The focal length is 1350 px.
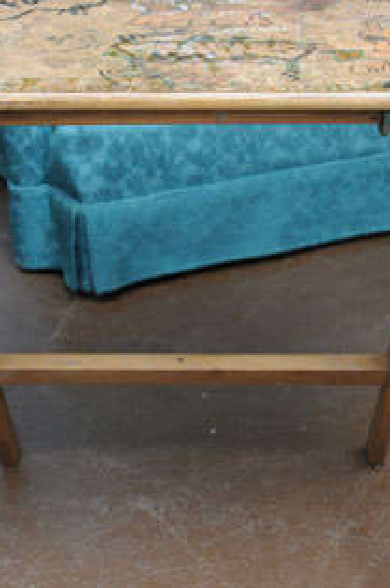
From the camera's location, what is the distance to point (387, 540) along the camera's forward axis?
6.74 ft

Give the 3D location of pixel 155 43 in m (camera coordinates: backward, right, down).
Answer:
(-1.61, -0.05, -0.30)

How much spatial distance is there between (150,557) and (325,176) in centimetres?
115

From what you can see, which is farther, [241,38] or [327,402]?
[327,402]

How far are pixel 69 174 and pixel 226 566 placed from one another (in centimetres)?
98

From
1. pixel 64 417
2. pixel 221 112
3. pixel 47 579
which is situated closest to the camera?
pixel 221 112

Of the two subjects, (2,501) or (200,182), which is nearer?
(2,501)

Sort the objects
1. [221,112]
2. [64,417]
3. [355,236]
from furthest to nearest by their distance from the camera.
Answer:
1. [355,236]
2. [64,417]
3. [221,112]

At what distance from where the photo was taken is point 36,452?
2298 mm

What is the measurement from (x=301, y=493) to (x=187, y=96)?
915mm

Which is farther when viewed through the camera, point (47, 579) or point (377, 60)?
point (47, 579)

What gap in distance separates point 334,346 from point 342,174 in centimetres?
49

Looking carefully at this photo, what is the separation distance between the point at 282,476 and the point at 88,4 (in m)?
0.86

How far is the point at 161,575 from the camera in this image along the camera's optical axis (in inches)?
78.0

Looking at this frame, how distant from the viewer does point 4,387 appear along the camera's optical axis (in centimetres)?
245

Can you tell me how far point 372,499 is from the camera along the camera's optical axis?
2153 millimetres

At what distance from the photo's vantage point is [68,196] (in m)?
2.75

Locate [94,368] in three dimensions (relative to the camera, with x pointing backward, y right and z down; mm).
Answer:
(-2014, -150, 111)

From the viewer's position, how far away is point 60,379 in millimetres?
2031

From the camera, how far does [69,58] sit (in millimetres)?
1567

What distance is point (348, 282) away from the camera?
284cm

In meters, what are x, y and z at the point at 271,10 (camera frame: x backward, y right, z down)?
(-1.73, 0.10, -0.36)

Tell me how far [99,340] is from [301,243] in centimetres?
58
